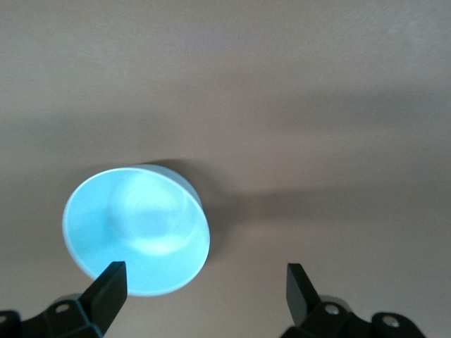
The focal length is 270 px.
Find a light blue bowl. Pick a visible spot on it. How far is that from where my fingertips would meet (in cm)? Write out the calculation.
Where the fingertips would meet: at (209, 269), depth ≈ 16.4 cm
Light blue bowl: at (138, 215), depth ≈ 26.1 cm
Ahead = object depth − fingertip depth = 26.1 − 16.4 = 9.7 cm
Right of the fingertips ≈ -7.4 cm
Down from the fingertips ≈ -1.7 cm
Distance = √(ahead² + right² + down²) = √(9.7² + (-7.4)² + (-1.7)²) = 12.3 cm
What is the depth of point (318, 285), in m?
0.285
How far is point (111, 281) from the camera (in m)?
0.130
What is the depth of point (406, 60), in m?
0.214
